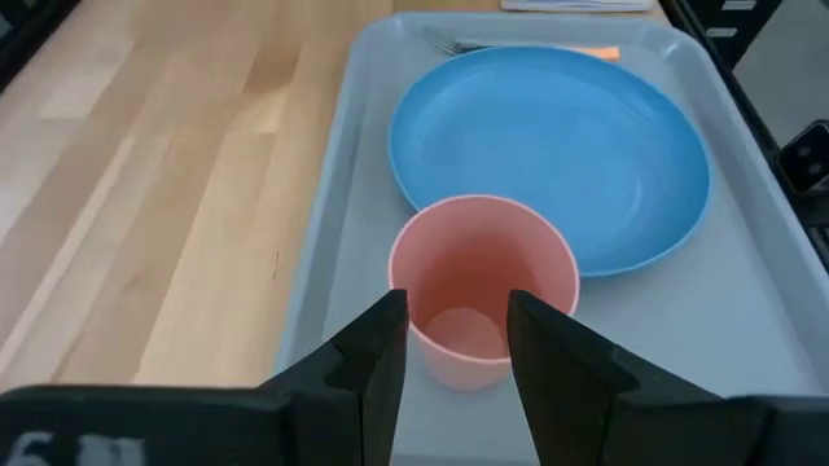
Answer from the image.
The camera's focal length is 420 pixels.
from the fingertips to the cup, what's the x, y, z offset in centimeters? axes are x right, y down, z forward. [2.4, -1.3, 12.3]
